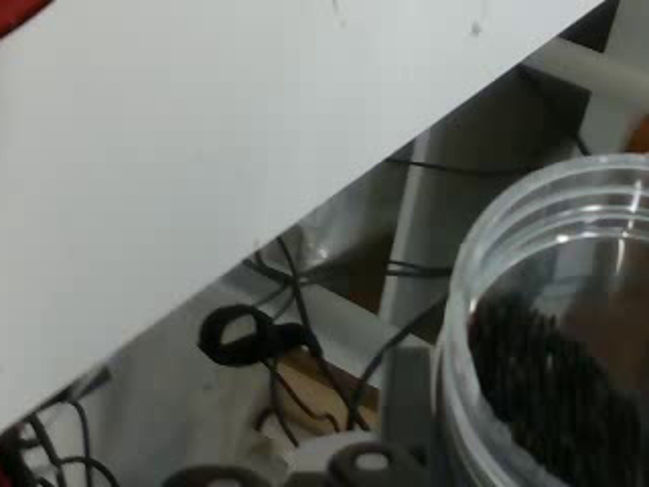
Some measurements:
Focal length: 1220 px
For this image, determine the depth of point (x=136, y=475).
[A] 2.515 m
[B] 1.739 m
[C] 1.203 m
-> [B]
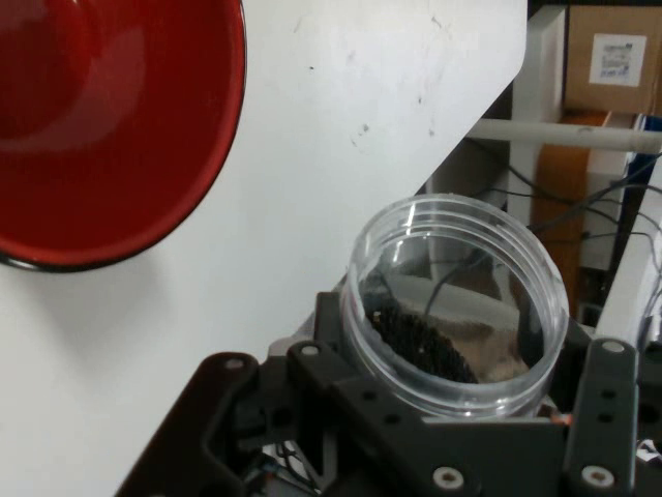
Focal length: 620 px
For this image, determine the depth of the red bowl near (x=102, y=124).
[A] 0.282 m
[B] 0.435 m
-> [A]
